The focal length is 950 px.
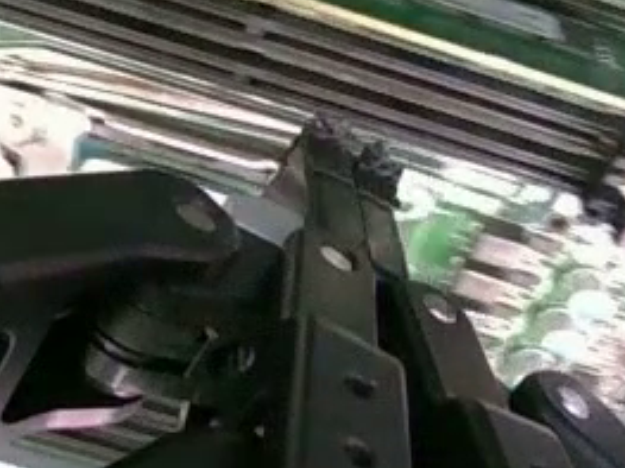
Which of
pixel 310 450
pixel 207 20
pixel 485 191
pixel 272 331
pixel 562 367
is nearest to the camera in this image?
pixel 310 450

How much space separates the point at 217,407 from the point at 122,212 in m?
0.024

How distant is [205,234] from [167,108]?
0.082 meters

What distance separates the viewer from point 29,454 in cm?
25.8

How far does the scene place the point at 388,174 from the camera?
15.7cm

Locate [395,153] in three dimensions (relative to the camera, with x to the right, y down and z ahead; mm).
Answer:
(17, -16, 193)

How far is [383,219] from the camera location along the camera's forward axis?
0.146m

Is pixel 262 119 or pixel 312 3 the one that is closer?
pixel 312 3

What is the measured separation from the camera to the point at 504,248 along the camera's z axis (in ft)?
0.649

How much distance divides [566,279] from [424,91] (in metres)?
0.059

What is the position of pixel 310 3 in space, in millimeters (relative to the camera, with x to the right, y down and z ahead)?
(0, -34, 139)

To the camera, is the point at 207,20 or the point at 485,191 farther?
the point at 485,191

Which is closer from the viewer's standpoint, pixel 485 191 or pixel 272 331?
pixel 272 331

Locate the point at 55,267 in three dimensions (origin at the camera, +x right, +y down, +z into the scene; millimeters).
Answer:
(-25, 3, 92)

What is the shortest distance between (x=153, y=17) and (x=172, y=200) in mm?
76

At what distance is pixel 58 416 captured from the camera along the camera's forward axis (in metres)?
0.102

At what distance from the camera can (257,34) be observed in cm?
17.4

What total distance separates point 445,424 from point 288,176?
0.194 feet

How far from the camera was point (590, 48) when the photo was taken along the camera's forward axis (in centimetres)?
15.6

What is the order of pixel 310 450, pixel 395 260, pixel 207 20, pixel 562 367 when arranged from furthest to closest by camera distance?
pixel 562 367, pixel 207 20, pixel 395 260, pixel 310 450

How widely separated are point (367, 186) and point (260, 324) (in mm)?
52

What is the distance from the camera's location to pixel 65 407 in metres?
0.102

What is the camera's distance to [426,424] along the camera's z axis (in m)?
0.105
